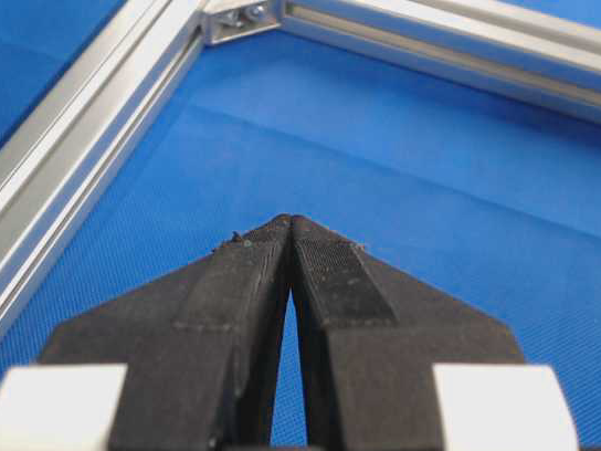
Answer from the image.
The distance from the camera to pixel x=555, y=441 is six centimetres.
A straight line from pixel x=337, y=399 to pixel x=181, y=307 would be three centimetres long.
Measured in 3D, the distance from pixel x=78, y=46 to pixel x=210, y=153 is nine centimetres.
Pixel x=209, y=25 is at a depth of thirty-one centimetres.
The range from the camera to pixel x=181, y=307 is nine centimetres.
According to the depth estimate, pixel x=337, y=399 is seven centimetres from the camera.
